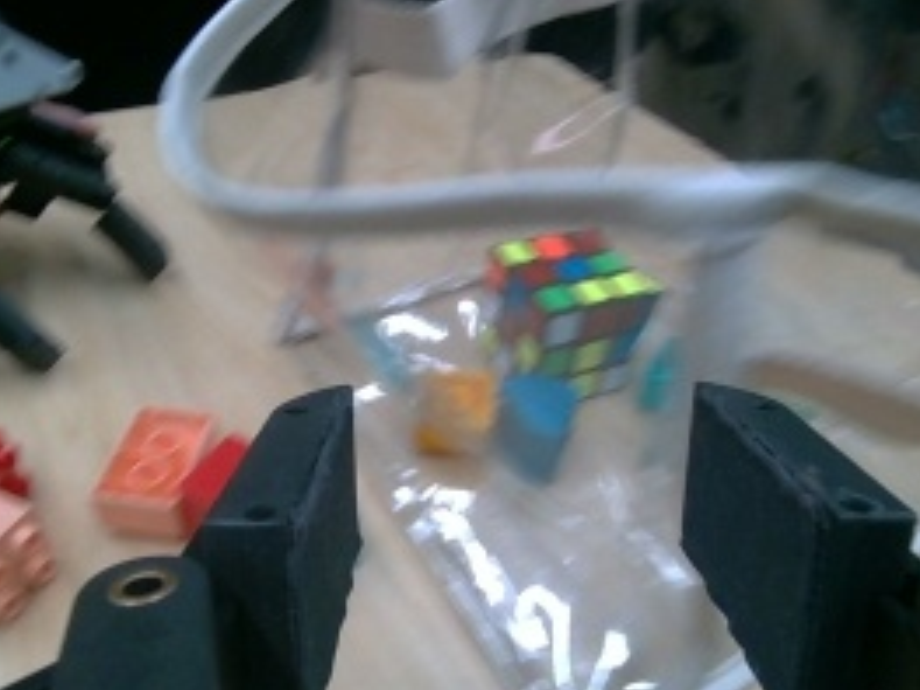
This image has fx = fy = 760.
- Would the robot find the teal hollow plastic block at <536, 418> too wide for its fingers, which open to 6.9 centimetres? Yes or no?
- No.
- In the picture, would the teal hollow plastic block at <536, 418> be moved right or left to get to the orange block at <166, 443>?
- Left.
